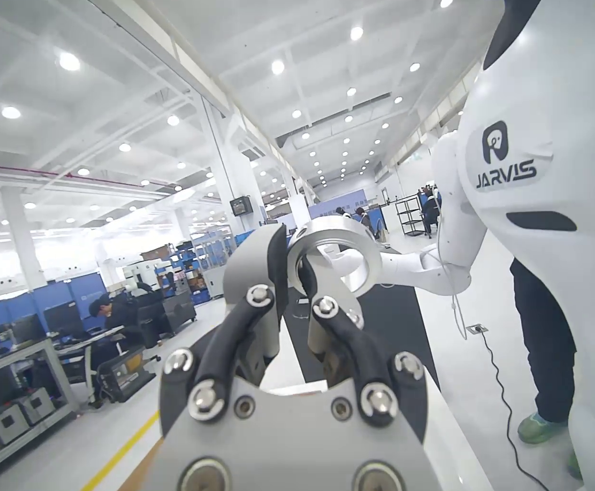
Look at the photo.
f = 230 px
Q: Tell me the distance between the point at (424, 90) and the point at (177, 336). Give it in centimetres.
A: 784.8
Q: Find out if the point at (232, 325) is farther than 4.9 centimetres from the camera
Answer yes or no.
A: yes
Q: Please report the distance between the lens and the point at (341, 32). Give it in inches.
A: 133.6
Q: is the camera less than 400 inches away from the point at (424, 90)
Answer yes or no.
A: yes
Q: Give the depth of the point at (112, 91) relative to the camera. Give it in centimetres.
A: 299.7
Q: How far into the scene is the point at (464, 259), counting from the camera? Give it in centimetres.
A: 50.1
